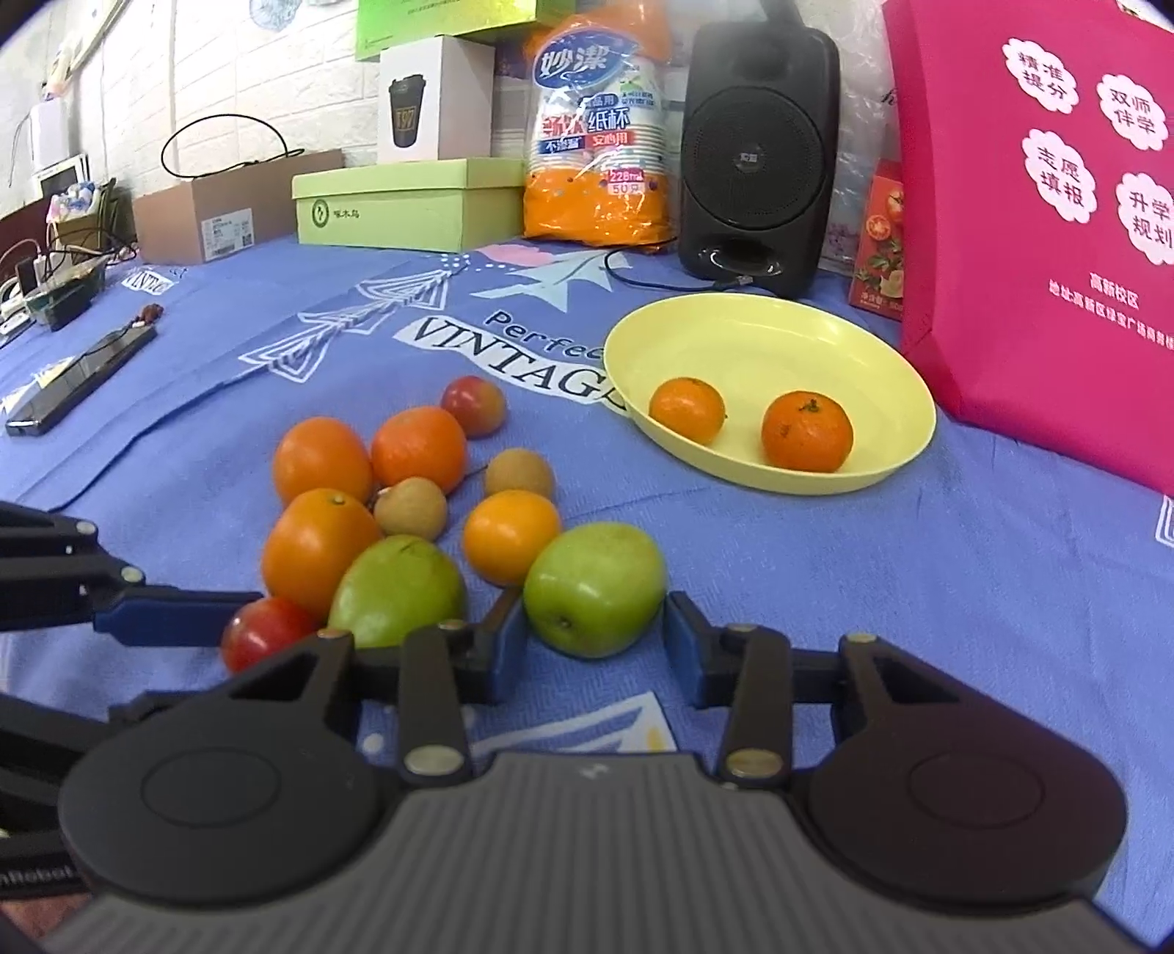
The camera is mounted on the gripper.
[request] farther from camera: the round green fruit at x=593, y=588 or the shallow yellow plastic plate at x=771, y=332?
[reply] It's the shallow yellow plastic plate.
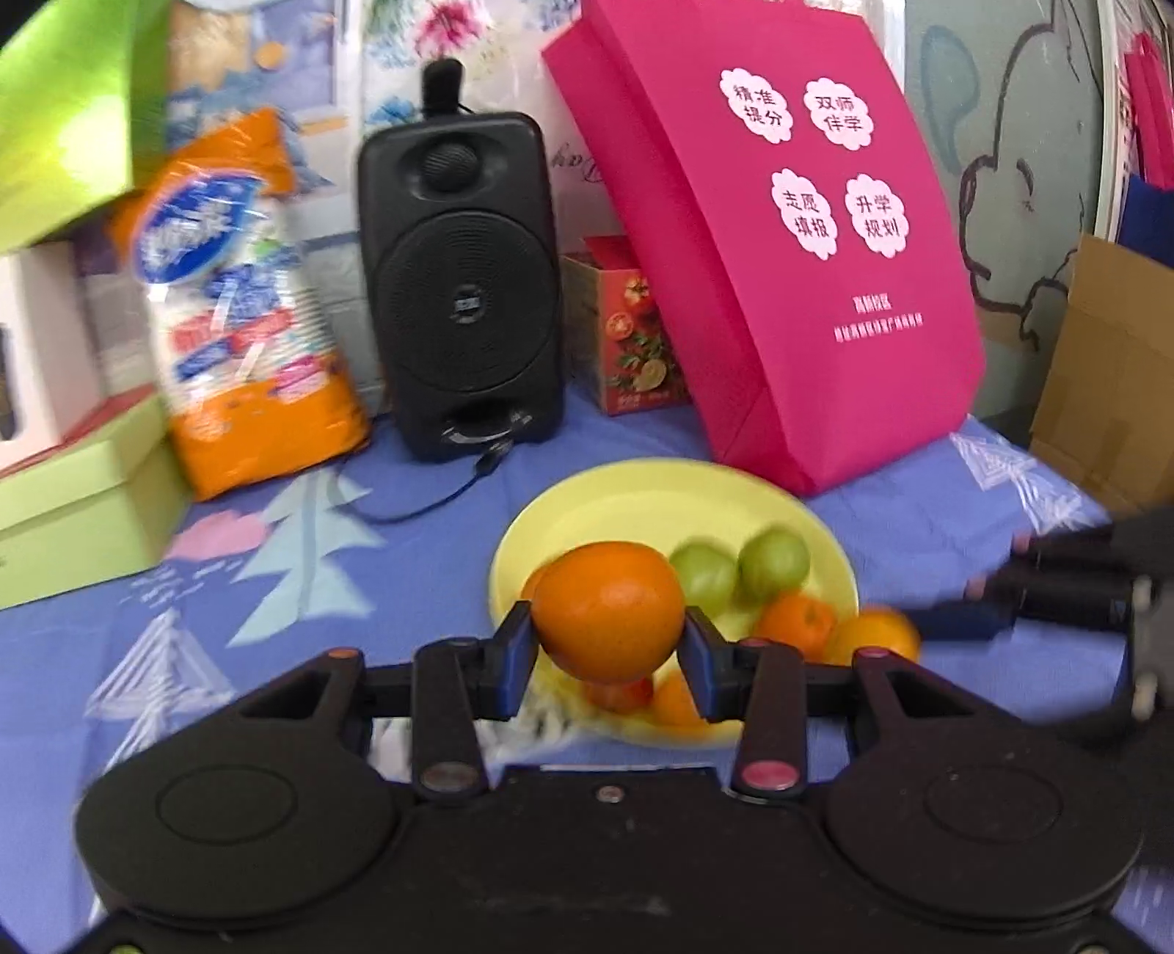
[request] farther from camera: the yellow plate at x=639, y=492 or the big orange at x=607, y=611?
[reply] It's the yellow plate.
